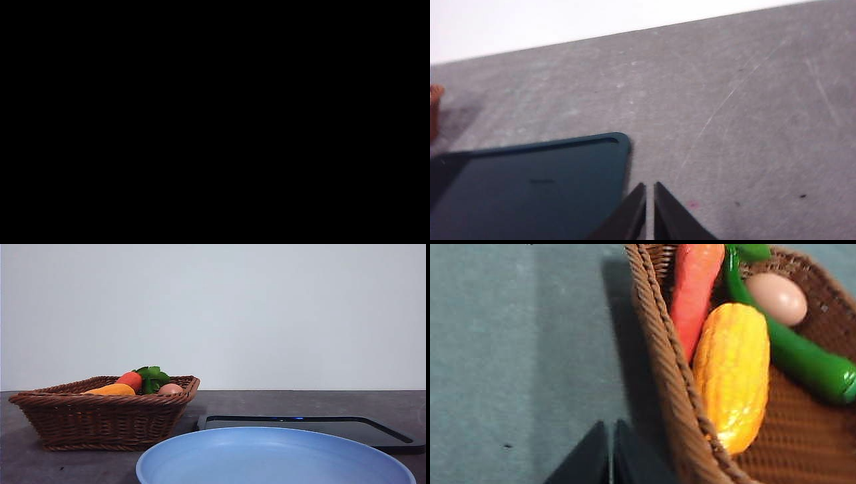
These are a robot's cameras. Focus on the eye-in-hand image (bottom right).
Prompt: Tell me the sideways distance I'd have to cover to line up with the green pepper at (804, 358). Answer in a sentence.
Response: The TCP must translate sideways to align with the green pepper at (804, 358), by 0.140 m to the right.

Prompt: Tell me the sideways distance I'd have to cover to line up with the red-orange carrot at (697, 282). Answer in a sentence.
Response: The TCP must translate sideways to align with the red-orange carrot at (697, 282), by 0.064 m to the right.

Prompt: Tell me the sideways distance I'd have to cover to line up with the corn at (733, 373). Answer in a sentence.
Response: The TCP must translate sideways to align with the corn at (733, 373), by 0.069 m to the right.

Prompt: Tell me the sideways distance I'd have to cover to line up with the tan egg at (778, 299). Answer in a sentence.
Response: The TCP must translate sideways to align with the tan egg at (778, 299), by 0.140 m to the right.

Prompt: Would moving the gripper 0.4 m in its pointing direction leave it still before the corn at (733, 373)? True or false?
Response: false

